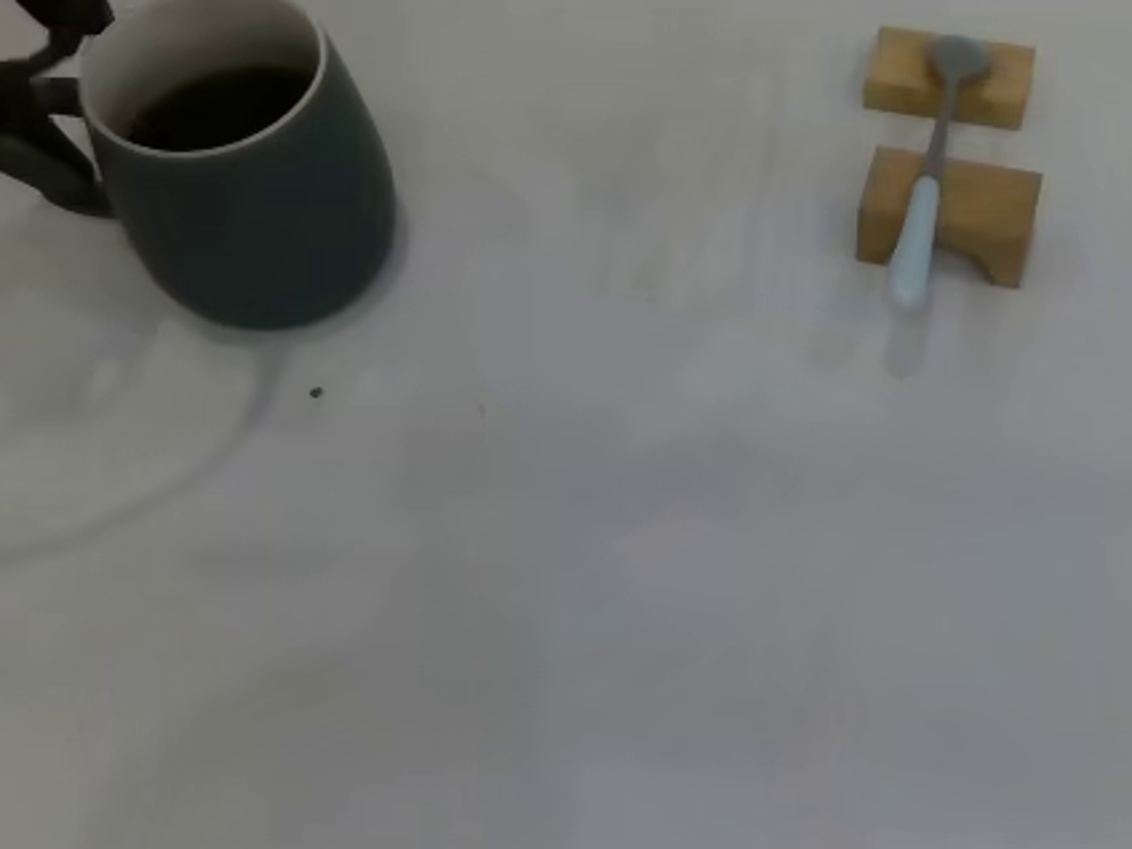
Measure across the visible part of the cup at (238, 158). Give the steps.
True span ≈ 8.9 cm
Endpoints: (118, 219), (359, 98)
Apparent span = √((359 - 118)² + (219 - 98)²) = 270 px
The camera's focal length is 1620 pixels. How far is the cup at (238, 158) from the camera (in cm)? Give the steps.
Distance from the camera = focal length · true span / apparent span = 1620 · 8.9 / 270 = 53.4 cm
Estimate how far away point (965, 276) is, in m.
0.576
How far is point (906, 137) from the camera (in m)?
0.607
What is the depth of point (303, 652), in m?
0.514
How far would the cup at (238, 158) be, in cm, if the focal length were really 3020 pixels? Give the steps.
Distance from the camera = focal length · true span / apparent span = 3020 · 8.9 / 270 = 99.5 cm
